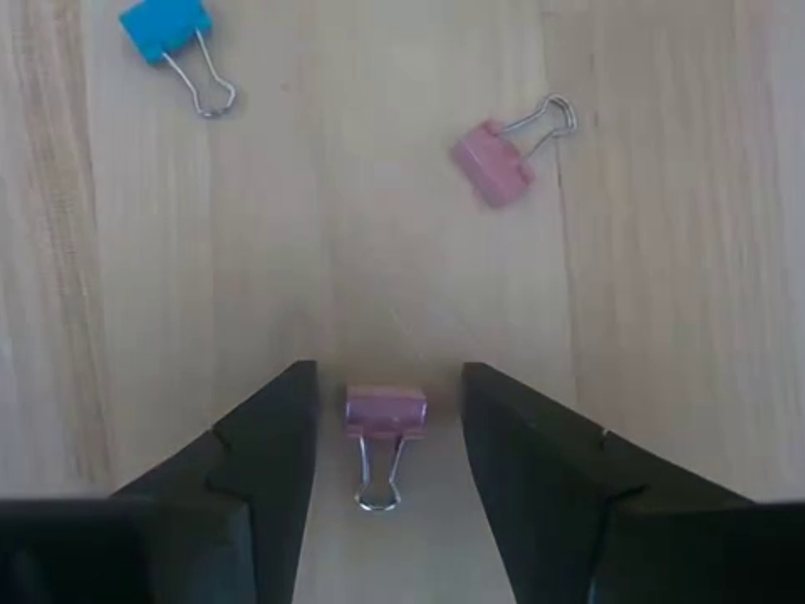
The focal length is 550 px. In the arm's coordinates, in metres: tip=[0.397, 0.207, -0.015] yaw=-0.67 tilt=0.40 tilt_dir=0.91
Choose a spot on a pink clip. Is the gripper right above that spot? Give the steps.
Pink clip: pixel (386, 415)
Going straight down, the gripper lands at: (398, 392)
Error right in the image: about -0.004 m
Error up in the image: about -0.002 m
Image right, in the arm's axes = (cos(yaw), sin(yaw)) = (cos(-0.67), sin(-0.67)) = (0.784, -0.621)
Image up, in the arm's axes = (-sin(yaw), cos(yaw)) = (0.621, 0.784)
Move = error right * image right + error up * image up = -0.004 * (0.784, -0.621) + (-0.002) * (0.621, 0.784) = (-0.004, 0.001) m
Goal = tip + move = (0.397, 0.207) + (-0.004, 0.001) = (0.393, 0.208) m
Distance to move = sqrt((-0.004)^2 + 0.001^2) = 0.004 m
Lined up (within 0.02 m)? 0.004 < 0.02, so yes
